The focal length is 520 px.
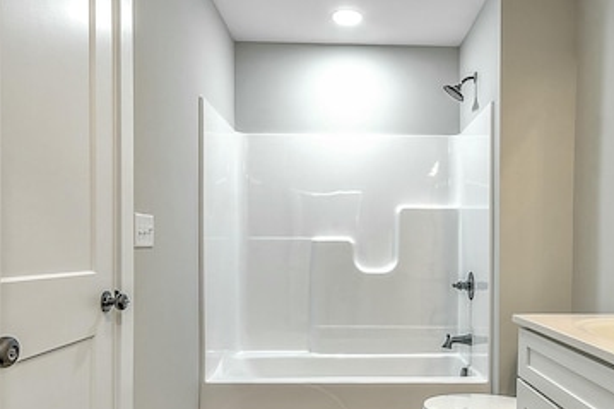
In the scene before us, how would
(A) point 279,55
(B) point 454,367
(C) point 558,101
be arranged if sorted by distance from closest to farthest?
(C) point 558,101
(B) point 454,367
(A) point 279,55

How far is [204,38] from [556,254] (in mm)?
2028

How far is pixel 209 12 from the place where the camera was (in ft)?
9.38

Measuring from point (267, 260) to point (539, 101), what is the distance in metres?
1.90

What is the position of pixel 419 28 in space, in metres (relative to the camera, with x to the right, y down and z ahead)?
(0.69, -1.05, 3.14)

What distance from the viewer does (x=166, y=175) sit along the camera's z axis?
2137 millimetres

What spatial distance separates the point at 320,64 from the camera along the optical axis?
351cm

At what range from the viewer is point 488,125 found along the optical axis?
2543mm

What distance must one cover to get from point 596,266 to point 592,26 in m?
1.06

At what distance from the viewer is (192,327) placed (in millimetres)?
2459

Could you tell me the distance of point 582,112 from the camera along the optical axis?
7.47 feet

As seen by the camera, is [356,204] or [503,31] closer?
[503,31]

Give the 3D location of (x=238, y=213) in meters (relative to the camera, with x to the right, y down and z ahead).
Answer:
(-0.42, 0.07, 3.38)

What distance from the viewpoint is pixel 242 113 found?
355 cm

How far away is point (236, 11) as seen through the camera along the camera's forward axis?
10.00ft

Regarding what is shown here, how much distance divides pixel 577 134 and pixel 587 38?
0.42 meters

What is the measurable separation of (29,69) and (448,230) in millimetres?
2582

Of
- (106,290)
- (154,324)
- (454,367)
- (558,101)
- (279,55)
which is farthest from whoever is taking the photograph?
(279,55)

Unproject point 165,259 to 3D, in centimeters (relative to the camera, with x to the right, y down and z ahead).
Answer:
(-55, 22, 209)

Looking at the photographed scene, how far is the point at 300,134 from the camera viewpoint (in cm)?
345

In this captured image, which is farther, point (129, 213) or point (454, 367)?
point (454, 367)

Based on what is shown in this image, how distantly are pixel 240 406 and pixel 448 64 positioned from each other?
2490 millimetres

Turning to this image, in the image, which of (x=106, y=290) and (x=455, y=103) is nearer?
(x=106, y=290)
